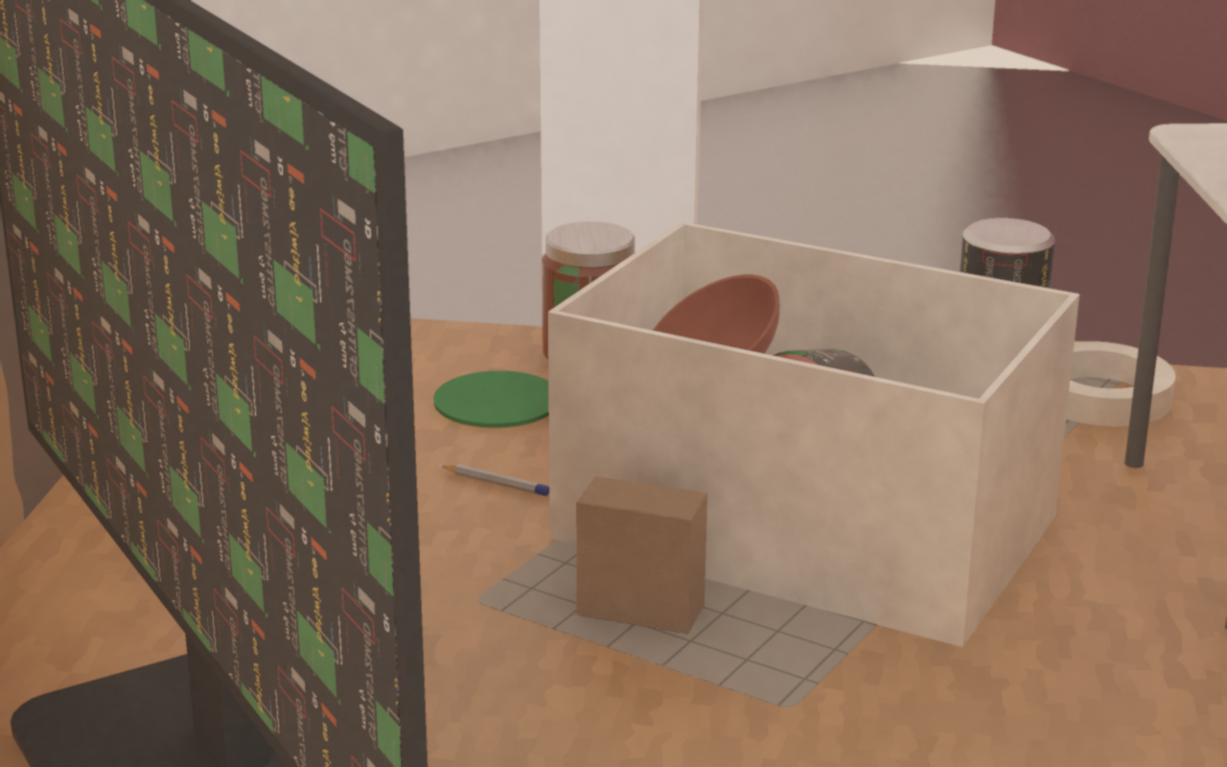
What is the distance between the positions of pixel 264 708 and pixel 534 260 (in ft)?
11.49

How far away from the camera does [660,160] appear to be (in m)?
3.19

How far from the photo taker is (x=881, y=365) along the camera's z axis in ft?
4.85

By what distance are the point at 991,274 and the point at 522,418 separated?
39.7cm

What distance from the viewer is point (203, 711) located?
3.831ft

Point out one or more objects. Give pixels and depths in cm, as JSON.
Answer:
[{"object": "pencil", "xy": [497, 478], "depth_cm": 149.7}, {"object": "coaster", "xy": [494, 399], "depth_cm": 162.7}]

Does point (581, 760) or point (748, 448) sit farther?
point (748, 448)

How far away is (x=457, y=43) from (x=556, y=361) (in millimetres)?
3869

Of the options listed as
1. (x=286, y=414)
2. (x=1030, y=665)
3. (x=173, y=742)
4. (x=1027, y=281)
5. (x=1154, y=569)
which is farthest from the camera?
(x=1027, y=281)

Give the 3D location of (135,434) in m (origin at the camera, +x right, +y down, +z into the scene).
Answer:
(-0.264, 0.028, 1.133)

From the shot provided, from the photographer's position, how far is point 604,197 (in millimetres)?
3228

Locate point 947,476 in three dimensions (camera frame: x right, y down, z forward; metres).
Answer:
(0.205, 0.057, 1.260)

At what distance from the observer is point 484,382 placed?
165.7cm

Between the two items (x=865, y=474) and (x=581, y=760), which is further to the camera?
(x=865, y=474)

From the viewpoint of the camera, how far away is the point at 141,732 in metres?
1.19

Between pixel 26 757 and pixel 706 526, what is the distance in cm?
45.4

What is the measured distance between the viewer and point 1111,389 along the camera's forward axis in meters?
1.60

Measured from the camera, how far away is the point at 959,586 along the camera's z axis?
1284mm
